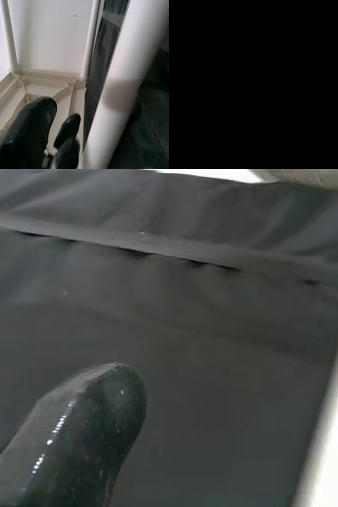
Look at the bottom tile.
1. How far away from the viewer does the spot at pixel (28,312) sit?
22.2 cm
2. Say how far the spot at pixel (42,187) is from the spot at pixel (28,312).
14.8 cm
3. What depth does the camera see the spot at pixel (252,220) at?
27.3 cm
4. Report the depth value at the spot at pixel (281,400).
15.8 cm
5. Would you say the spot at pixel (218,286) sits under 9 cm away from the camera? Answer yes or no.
No
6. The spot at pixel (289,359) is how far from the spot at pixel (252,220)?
13.2 cm
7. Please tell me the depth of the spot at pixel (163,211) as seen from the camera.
28.8 cm
